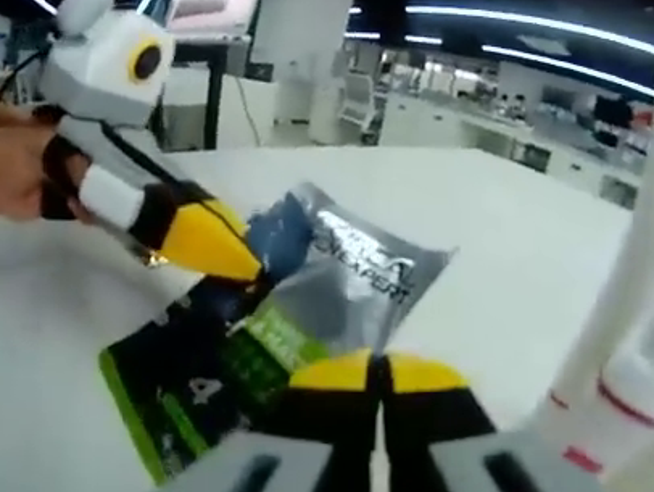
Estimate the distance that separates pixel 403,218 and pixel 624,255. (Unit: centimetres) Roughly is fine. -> Roughly 30 centimetres
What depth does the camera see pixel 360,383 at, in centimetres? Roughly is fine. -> Roughly 10 centimetres
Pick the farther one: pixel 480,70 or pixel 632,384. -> Pixel 480,70
